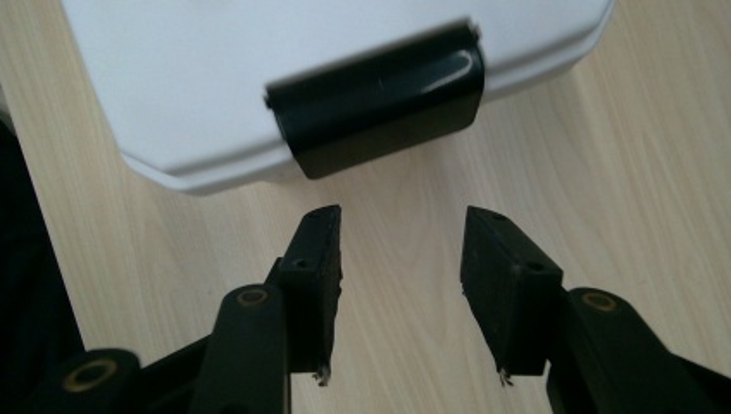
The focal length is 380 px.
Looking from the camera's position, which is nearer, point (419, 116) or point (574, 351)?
point (574, 351)

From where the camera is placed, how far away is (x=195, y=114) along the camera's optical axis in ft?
0.373

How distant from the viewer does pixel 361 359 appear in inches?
10.38

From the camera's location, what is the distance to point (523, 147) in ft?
0.879

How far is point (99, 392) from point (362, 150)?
97mm

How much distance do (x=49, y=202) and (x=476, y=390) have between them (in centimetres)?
32.8

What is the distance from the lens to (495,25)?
0.383ft

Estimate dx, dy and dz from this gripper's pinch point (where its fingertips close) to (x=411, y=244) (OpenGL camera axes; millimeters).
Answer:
(24, -20, -153)

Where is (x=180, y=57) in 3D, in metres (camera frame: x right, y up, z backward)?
(-0.057, 0.046, -0.115)

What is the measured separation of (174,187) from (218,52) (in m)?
0.045

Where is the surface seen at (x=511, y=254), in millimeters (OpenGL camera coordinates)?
(30, -10, -77)

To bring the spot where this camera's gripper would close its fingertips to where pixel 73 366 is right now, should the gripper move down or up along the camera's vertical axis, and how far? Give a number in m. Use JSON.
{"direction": "down", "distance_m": 0.017}

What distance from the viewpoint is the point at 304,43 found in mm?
116

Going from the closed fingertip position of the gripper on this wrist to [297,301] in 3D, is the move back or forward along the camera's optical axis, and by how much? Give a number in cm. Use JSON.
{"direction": "back", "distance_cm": 3.8}

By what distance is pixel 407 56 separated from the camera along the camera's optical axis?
0.114 meters

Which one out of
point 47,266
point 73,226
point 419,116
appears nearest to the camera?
point 419,116

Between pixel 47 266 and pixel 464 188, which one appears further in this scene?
pixel 47 266

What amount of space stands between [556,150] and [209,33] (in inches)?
9.49

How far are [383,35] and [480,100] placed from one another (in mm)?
38

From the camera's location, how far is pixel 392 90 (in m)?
0.114

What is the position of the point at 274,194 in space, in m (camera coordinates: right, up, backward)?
(-0.063, 0.009, -0.263)

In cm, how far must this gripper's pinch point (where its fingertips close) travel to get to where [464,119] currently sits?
5.0

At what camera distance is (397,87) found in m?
0.114

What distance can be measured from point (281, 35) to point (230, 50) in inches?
0.65

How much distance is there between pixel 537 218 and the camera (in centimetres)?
26.8

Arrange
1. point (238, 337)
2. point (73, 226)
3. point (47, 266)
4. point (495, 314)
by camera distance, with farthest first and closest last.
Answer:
point (47, 266) → point (73, 226) → point (495, 314) → point (238, 337)

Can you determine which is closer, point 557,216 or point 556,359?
point 556,359
